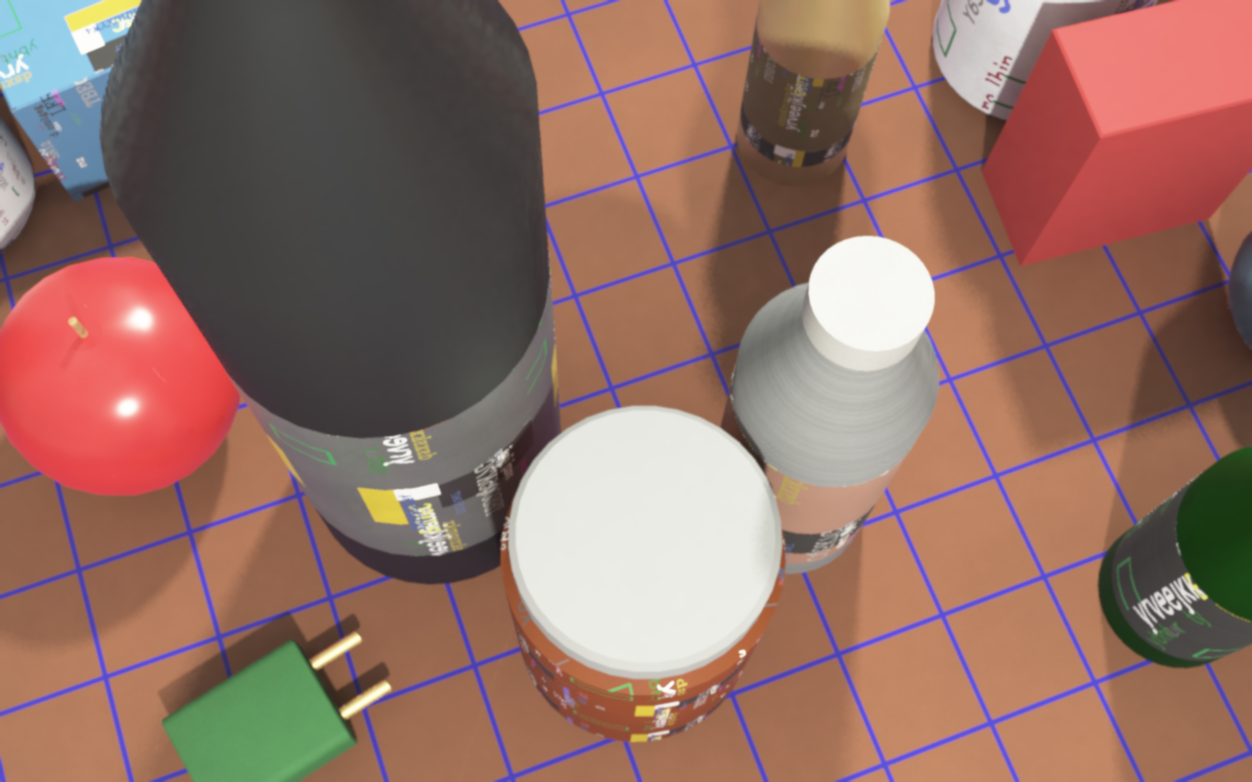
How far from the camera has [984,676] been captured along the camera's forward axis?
491mm

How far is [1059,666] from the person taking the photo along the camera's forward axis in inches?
19.41

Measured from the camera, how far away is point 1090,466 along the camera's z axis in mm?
518

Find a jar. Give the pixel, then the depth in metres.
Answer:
(641, 570), 0.377 metres

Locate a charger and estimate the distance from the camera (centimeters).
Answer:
(268, 719), 46.3 centimeters

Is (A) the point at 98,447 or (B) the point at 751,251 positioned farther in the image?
(B) the point at 751,251

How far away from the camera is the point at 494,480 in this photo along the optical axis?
41.7 centimetres

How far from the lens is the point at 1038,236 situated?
52.1 cm

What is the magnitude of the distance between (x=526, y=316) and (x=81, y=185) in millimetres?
268

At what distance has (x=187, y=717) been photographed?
463 millimetres

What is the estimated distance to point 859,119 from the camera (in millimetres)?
566

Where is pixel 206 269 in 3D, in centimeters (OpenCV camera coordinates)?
(-8.0, -2.3, 27.9)

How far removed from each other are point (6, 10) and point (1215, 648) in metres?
0.450

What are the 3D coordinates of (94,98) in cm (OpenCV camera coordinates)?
(-18.1, -10.0, 50.1)

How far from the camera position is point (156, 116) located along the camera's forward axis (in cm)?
26.4

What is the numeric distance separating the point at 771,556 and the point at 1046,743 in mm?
163

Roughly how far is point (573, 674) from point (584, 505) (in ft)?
0.148

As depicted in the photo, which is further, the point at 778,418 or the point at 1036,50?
the point at 1036,50

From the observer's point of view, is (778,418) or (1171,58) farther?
(1171,58)
